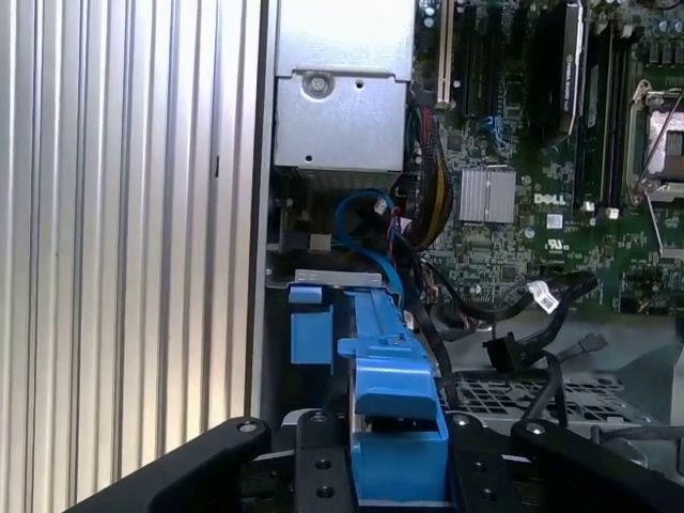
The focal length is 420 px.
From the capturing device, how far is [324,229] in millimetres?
284

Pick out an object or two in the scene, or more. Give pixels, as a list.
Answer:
- wires (549, 294)

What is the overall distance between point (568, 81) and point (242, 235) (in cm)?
27.5

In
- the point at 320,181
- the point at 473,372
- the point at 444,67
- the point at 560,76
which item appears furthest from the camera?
the point at 473,372

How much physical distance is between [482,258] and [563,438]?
0.838ft

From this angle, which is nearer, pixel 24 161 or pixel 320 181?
pixel 320 181

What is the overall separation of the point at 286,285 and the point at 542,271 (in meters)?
0.234

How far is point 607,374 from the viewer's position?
36.2 cm

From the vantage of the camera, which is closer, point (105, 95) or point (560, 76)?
point (560, 76)

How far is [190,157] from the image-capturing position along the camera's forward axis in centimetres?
37.2

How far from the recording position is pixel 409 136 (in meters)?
0.309

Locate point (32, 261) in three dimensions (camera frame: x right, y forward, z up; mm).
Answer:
(-281, 378, 0)

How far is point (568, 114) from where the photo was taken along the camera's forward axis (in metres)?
0.276

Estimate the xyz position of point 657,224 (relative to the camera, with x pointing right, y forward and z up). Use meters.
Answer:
(0.260, 0.346, 0.030)

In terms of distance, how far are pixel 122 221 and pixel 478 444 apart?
0.365 meters

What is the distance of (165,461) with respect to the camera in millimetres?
91

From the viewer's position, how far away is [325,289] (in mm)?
218

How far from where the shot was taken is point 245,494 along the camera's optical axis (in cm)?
9.9
